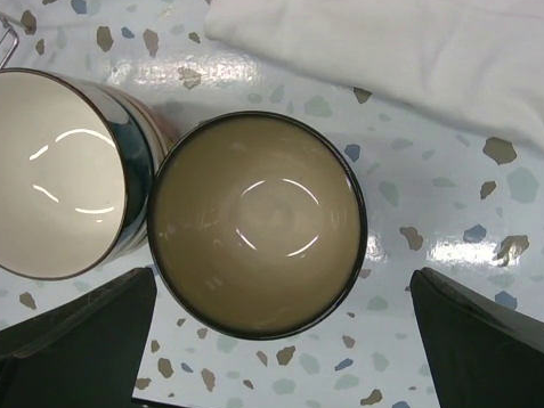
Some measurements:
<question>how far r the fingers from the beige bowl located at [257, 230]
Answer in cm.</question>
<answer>14.8</answer>
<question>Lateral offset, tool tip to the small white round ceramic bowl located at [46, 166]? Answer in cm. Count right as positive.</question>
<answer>-13.8</answer>
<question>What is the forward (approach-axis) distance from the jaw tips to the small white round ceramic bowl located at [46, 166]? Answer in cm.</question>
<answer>10.7</answer>
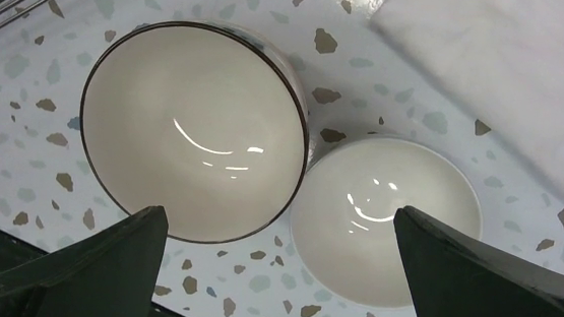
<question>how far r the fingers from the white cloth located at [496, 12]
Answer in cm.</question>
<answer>19.5</answer>
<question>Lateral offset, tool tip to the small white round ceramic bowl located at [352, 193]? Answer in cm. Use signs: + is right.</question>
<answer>+5.6</answer>
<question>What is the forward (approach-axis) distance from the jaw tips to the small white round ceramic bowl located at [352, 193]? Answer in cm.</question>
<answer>10.2</answer>
